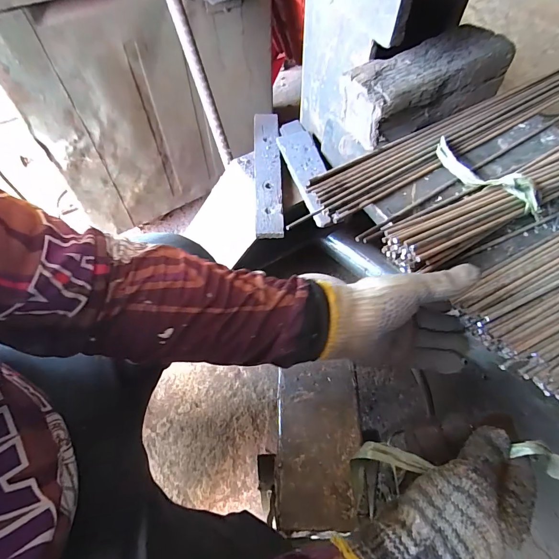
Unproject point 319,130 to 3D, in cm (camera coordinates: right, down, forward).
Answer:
(7.2, -27.0, 65.5)

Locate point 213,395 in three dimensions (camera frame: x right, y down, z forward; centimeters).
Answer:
(-13.2, 23.1, 72.3)

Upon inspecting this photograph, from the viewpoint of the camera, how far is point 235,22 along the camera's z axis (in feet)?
2.180

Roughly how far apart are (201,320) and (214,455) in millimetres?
479

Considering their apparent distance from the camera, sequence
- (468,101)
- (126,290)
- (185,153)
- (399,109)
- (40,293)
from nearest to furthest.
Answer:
1. (40,293)
2. (126,290)
3. (399,109)
4. (468,101)
5. (185,153)

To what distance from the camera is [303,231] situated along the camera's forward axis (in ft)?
2.711

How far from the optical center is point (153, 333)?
0.959 ft

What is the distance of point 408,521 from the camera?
0.825 feet

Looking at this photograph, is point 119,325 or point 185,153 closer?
point 119,325

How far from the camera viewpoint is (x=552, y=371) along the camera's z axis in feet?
1.068

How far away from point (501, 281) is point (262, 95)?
0.685 m

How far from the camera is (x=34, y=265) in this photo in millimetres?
221

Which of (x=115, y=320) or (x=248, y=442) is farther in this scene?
(x=248, y=442)

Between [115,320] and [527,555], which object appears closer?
[115,320]

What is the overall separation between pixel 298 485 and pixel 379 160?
1.281 feet

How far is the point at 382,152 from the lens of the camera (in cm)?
45.8

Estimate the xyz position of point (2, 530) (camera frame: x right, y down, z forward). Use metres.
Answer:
(-0.174, 0.158, 0.227)

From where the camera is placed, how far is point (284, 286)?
321 millimetres

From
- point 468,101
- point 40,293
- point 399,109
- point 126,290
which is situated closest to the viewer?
point 40,293

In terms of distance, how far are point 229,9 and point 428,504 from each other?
0.763m

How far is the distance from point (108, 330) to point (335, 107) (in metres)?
0.489

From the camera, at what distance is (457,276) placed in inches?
12.89

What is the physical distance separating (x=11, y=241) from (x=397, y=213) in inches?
14.22
